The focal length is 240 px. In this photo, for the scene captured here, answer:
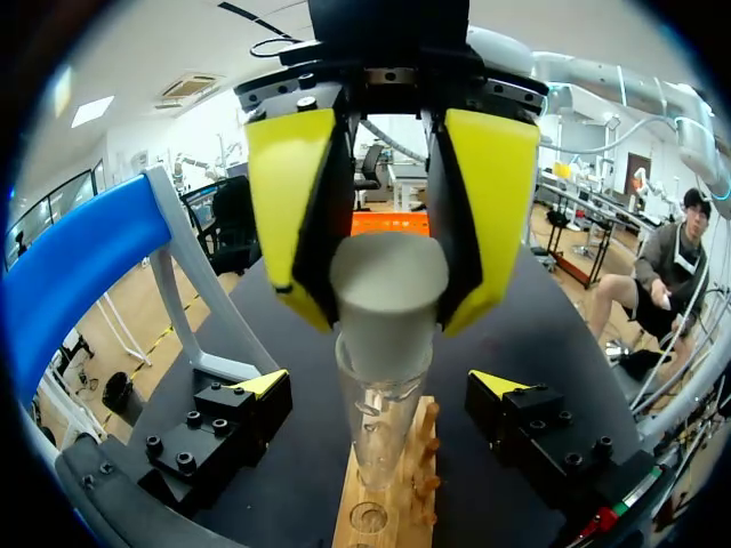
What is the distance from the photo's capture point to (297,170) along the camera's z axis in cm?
6.6

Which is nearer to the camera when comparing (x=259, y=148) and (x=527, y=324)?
(x=259, y=148)

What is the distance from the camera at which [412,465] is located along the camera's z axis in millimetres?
173

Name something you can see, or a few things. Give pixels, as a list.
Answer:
- wooden rack [377,515]
- tube [383,417]
- white stopper [387,280]

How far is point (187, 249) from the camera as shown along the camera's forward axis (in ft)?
0.52

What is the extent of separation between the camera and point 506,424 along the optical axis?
63 mm

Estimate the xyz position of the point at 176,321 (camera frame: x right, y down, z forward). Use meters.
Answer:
(-0.246, 0.044, 0.220)

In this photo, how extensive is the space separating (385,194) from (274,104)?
3944mm

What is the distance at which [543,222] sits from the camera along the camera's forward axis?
10.345 ft

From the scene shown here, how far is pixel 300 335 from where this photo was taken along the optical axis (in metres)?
0.34

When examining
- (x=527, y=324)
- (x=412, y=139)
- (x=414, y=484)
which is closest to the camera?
(x=414, y=484)

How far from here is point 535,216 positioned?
132.15 inches

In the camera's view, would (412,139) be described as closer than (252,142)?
No

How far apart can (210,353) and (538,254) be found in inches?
97.86

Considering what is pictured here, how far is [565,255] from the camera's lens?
2.22 metres

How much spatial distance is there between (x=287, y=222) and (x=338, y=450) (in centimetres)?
22.7

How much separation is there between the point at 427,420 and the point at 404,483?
6.6 centimetres

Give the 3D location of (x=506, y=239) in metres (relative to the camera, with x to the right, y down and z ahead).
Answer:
(0.040, -0.014, 0.067)
